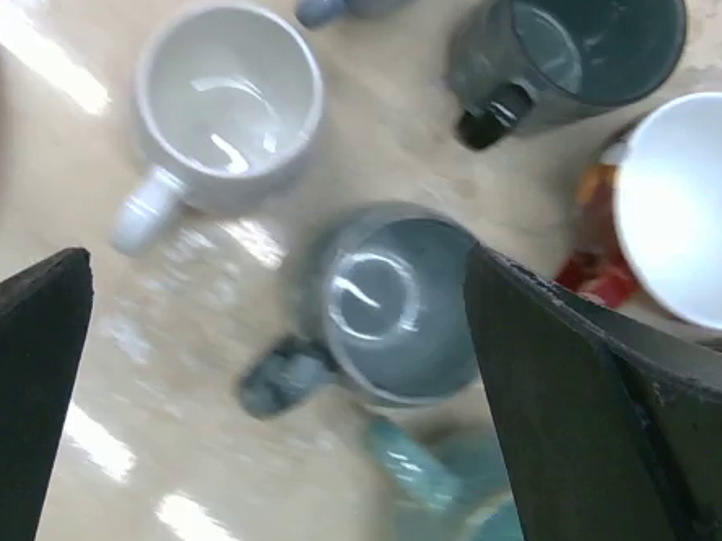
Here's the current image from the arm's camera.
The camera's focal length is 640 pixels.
For the white mug near [228, 93], the stationary target, which direction must the grey-blue mug near [376, 296] be moved horizontally in the image?
A) left B) right
Answer: A)
In image coordinates, must the teal mug near [456, 517] move up or down to reach the grey-blue mug near [376, 296]?
A) down B) up
Answer: B)
Relative to the white mug near [228, 93], is the teal mug near [456, 517] up or down in the image?
A) up B) down
Answer: B)
relative to the white mug near [228, 93], is the teal mug near [456, 517] left or right in the picture?
A) right B) left
Answer: A)
Quick check: is the white mug near [228, 93] narrow enough for fingers that open to 0.2 m?
A) Yes B) No
Answer: A)
